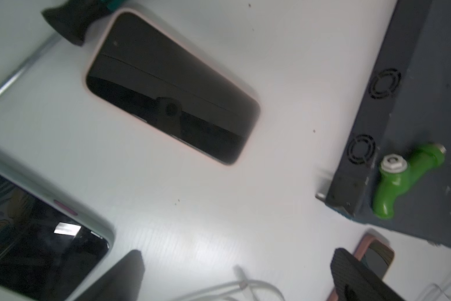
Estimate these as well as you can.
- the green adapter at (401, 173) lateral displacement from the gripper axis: Right 172 mm
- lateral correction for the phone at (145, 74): Left
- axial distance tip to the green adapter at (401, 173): 108 mm
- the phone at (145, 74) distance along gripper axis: 113 mm
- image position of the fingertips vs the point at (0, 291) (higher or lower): Higher
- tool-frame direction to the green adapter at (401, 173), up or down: Down
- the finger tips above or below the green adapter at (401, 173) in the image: Below
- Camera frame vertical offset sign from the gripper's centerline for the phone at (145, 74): Up
